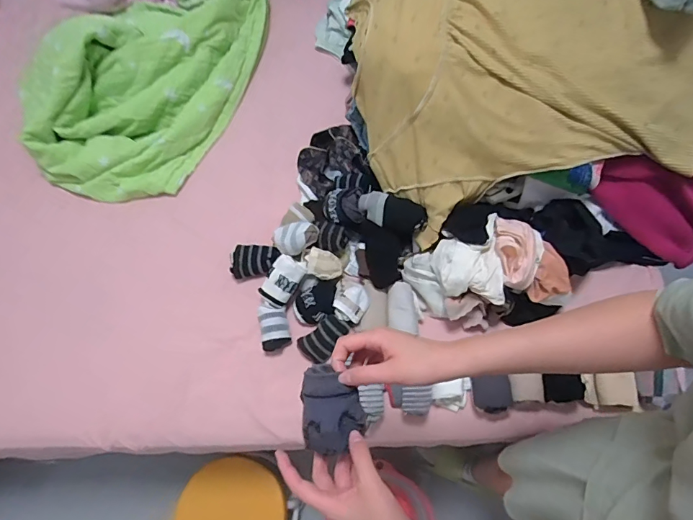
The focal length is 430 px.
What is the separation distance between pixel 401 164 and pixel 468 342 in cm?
43.2

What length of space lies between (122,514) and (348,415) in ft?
4.358

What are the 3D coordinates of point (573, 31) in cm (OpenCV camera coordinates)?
(32.7, -33.0, 61.7)

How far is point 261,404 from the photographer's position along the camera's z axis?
2.508ft

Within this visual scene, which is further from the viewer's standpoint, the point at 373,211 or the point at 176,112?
the point at 176,112

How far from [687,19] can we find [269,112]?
0.786 metres

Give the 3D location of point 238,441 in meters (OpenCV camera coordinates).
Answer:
(-0.191, 0.322, 0.756)

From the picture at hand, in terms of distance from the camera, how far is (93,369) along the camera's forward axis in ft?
2.487

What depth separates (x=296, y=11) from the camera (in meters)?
1.117

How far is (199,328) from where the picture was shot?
2.580 feet

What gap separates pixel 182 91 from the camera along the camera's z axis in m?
0.948

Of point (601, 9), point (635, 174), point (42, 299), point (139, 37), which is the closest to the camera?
point (601, 9)

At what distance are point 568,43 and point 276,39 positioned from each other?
714mm

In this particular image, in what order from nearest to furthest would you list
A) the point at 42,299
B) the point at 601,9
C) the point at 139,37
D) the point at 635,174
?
the point at 601,9, the point at 635,174, the point at 42,299, the point at 139,37

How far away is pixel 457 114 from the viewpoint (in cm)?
68.0

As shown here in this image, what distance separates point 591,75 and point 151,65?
0.873 metres

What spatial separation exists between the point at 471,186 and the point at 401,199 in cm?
12.4

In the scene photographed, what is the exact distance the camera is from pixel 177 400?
30.13 inches

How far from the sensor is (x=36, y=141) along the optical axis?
88.1 cm

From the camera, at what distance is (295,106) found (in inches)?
40.48

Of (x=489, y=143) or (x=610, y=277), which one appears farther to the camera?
(x=610, y=277)

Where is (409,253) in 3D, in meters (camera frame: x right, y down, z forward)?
(0.122, -0.013, 0.823)

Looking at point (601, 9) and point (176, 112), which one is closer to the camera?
point (601, 9)
